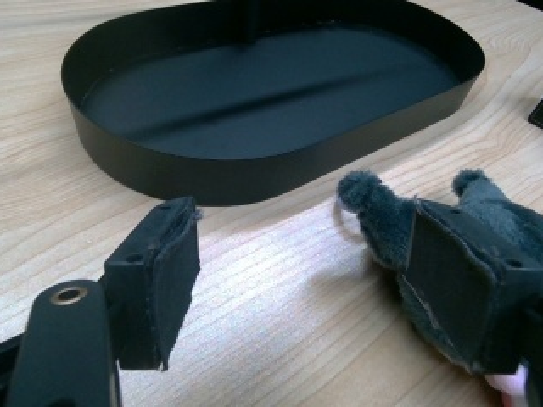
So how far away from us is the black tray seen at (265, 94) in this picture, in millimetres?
245 mm.
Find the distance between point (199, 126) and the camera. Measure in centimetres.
21.3 cm.
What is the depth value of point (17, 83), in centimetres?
22.1 cm.
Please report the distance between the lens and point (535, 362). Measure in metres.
0.065 m.
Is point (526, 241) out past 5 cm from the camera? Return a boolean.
True
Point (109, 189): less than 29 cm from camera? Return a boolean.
True
